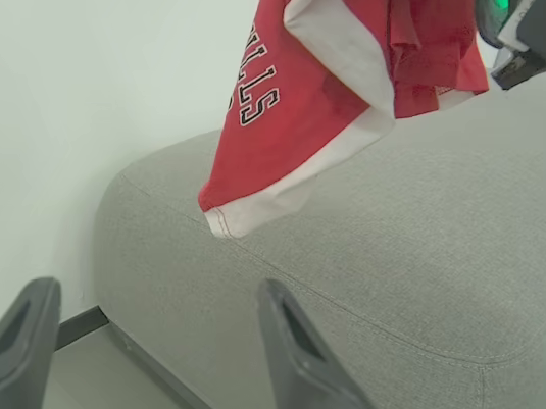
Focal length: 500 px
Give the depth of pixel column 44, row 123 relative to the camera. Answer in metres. I'd say 0.622 m.
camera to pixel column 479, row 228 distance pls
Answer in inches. Roughly 23.0 in from the viewpoint.
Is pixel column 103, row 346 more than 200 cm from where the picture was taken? no
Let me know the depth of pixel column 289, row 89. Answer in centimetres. Roughly 33.6 cm.
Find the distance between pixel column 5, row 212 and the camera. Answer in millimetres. 615 mm from the camera.
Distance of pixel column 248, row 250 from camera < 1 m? yes
